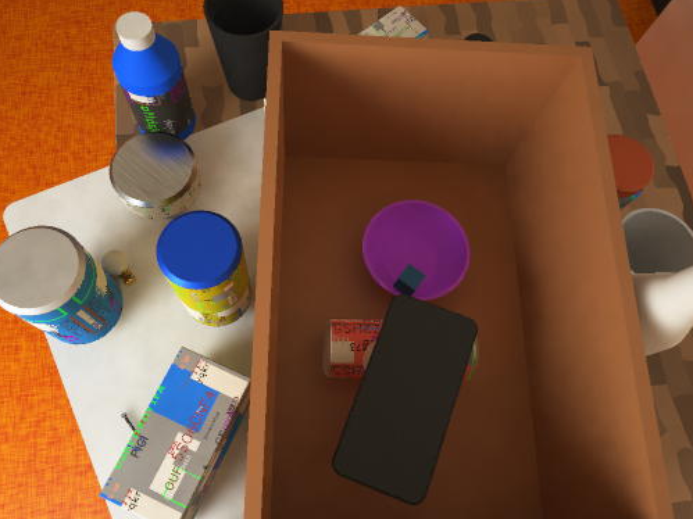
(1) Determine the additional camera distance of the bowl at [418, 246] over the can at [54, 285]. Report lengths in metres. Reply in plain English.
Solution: 0.154 metres.
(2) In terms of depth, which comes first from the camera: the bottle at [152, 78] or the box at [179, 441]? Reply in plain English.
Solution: Closer: the box
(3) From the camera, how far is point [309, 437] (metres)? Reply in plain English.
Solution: The camera is 0.494 metres from point [309, 437].
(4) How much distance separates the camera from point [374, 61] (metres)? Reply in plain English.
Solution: Roughly 0.465 metres from the viewpoint.
